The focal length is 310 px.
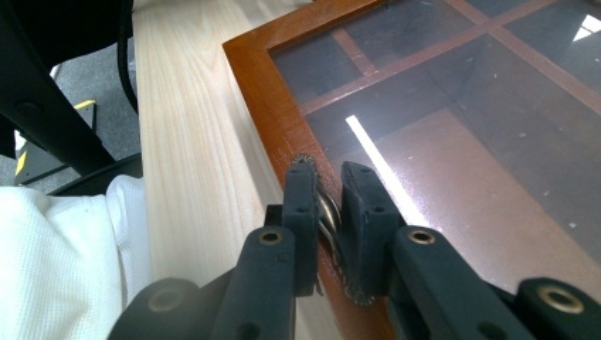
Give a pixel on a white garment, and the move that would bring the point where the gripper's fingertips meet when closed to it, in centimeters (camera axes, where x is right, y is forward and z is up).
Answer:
[64, 255], offset (-21.0, 14.9, -6.7)

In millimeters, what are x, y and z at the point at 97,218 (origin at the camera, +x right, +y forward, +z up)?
(-197, 298, -48)

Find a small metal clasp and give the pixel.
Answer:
[326,213]

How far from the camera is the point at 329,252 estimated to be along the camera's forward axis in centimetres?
10.2

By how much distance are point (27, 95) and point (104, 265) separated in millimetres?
238

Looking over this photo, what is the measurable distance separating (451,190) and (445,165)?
1.6 cm

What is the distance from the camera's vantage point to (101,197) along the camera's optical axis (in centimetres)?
32.8

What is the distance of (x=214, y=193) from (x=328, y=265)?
12.6 cm

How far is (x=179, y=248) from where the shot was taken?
19.1 cm

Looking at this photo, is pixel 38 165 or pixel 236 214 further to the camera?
pixel 38 165

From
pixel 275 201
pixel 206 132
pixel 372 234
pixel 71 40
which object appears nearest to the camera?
pixel 372 234

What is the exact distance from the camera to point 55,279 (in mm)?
244

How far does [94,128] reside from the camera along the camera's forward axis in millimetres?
1317

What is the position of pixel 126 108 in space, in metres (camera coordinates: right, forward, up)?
(-0.765, 1.355, 0.271)

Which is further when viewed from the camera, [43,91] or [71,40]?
[71,40]

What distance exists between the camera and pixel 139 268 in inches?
10.35

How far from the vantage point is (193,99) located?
25.5 centimetres

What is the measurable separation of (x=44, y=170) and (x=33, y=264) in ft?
4.249

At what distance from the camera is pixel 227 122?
0.235m
